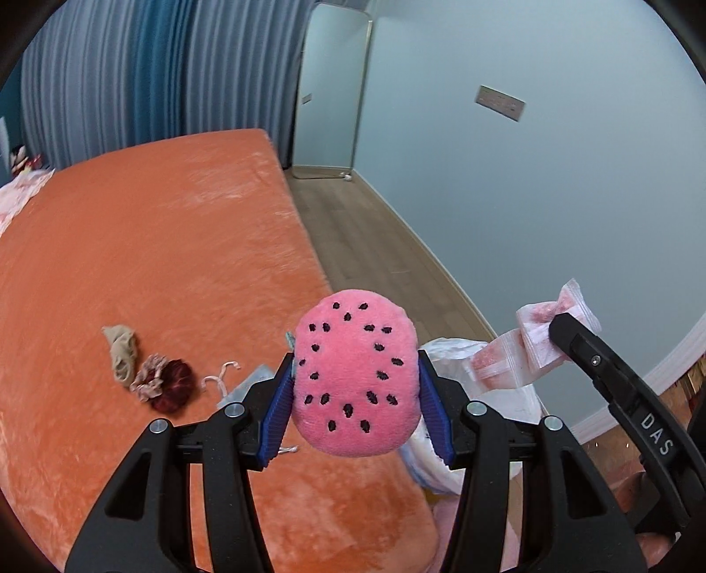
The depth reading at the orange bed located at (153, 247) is 48.6 cm.
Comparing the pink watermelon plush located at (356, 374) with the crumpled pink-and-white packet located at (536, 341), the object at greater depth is the crumpled pink-and-white packet.
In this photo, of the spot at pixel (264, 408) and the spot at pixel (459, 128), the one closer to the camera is the spot at pixel (264, 408).
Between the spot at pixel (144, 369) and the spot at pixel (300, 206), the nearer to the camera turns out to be the spot at pixel (144, 369).
